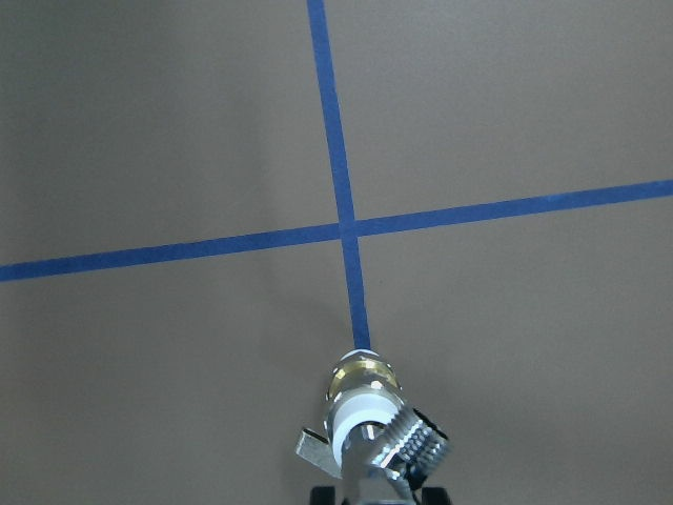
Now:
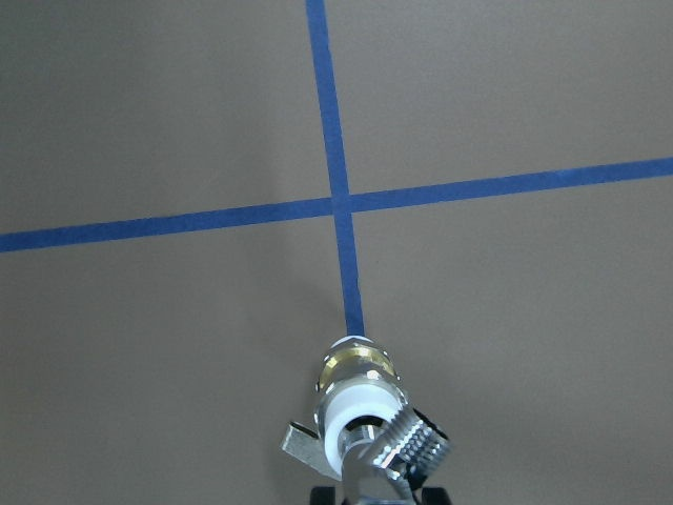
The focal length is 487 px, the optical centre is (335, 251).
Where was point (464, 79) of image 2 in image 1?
[458, 114]
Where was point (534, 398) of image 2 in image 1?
[529, 406]
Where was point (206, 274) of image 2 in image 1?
[226, 294]
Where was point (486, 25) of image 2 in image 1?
[478, 65]
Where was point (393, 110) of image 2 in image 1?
[394, 144]
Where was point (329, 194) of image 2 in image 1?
[337, 220]
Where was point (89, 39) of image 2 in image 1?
[121, 85]
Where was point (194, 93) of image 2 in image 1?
[214, 131]
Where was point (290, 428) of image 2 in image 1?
[303, 434]
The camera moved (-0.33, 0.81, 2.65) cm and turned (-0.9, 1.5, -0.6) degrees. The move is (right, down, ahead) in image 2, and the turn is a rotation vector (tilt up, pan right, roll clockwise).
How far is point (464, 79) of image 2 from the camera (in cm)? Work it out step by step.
Same point in image 1: (458, 114)
Lens distortion: small
Corrected for the turn = (458, 114) rotated by (0.9, -1.5, 0.6) degrees = (447, 108)
Disparity in y = 108 - 79 = 29 px
Pixels from centre = 108 - 251 = -143 px
Depth = (focal length × move down - pixels from centre × move ahead) / disparity = (487 × 0.81 - (-143) × 2.65) / 29 = (394.47 - (-378.95)) / 29 = 773.42 / 29 = 26.7 cm
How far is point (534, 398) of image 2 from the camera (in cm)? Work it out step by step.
Same point in image 1: (529, 406)
Lens distortion: small
Corrected for the turn = (529, 406) rotated by (0.9, -1.5, 0.6) degrees = (512, 398)
Disparity in x = 512 - 534 = -22 px
Pixels from centre = 512 - 335 = 177 px
Depth = (focal length × move right - pixels from centre × move ahead) / disparity = (487 × (-0.33) - 177 × 2.65) / (-22) = (-160.71 - 469.05) / (-22) = -629.76 / (-22) = 28.6 cm
